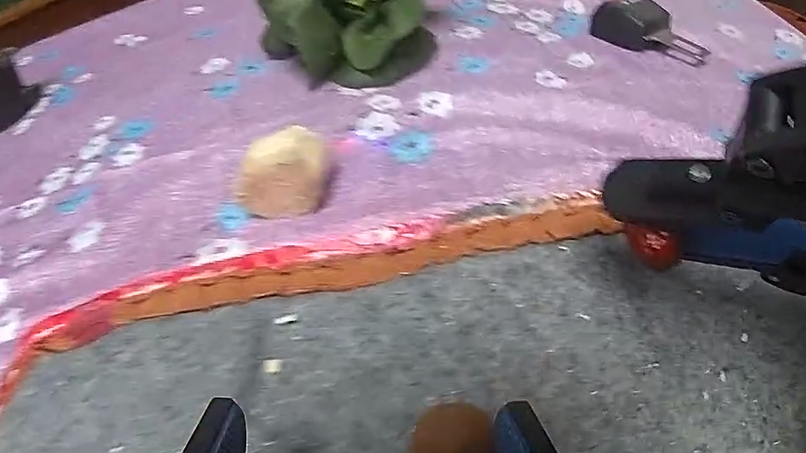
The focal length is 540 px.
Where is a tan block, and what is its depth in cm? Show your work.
Location: (284, 175)
Endpoints: (271, 219), (300, 126)
Span in the image = sqrt((300 - 271)**2 + (219 - 126)**2) = 97 px
Physical span ~ 4.3 cm
Depth = focal length * physical span / span in the image = 540 * 4.3 / 97 = 23.9 cm
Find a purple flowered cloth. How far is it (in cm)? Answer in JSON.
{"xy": [114, 170], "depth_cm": 29.2}
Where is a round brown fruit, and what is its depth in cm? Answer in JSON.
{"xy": [449, 444], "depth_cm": 13.5}
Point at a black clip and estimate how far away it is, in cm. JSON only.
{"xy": [636, 24], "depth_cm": 29.9}
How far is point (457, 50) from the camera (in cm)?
33.0
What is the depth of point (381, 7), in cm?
30.0
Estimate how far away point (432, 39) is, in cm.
33.7
